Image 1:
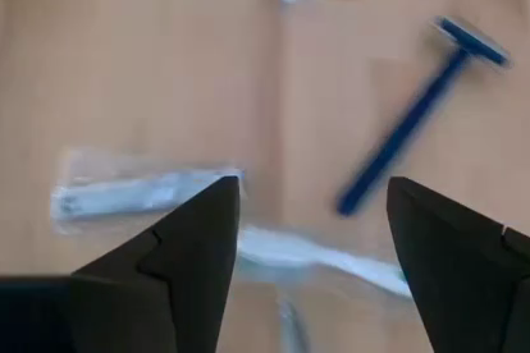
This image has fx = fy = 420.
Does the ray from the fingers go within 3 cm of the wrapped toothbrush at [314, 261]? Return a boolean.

False

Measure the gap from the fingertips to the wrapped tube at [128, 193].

Approximately 9.7 cm

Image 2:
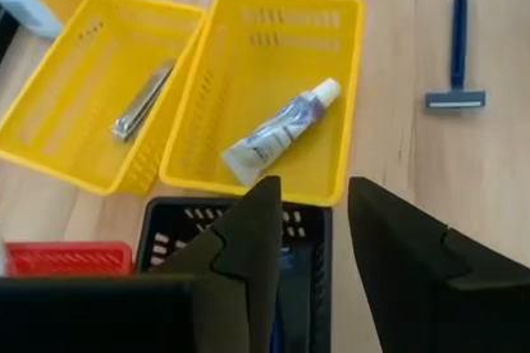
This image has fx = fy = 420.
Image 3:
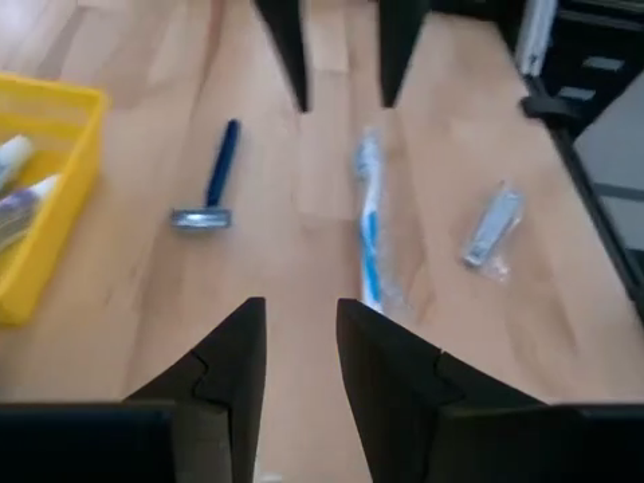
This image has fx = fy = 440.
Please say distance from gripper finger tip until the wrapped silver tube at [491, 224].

Approximately 26.3 cm

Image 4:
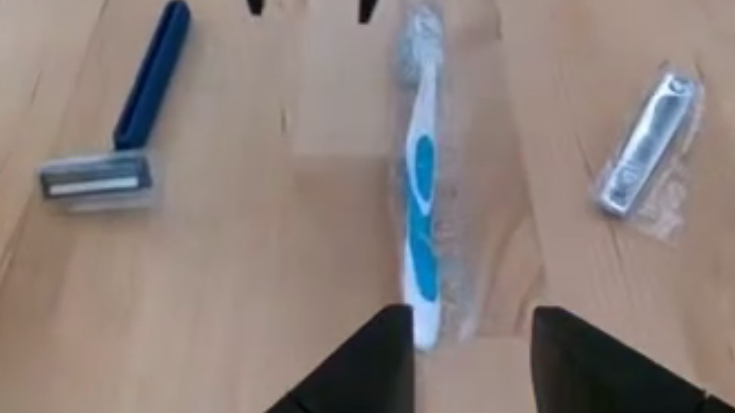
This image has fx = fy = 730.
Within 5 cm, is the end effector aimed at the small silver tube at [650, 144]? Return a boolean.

False

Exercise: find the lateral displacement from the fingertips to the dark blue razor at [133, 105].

Left: 11.8 cm

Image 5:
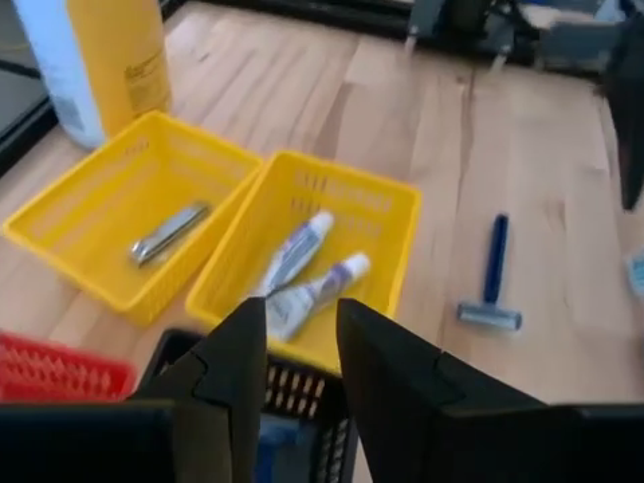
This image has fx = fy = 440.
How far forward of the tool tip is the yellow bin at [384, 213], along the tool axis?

Approximately 21.9 cm

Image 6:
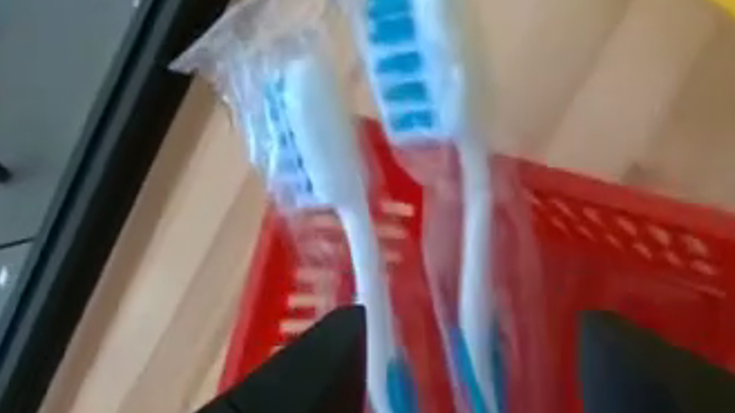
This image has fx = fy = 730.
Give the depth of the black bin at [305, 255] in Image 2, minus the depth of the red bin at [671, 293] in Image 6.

12.6 cm

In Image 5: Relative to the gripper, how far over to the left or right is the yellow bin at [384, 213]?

Right: 8.0 cm

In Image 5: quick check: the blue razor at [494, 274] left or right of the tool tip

Right

